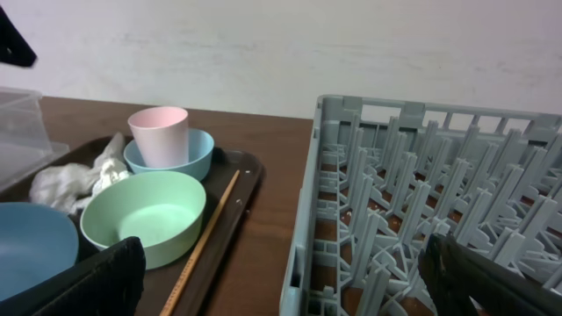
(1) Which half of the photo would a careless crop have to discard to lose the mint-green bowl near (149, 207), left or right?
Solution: left
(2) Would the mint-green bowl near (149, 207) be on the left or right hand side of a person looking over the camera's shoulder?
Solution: left
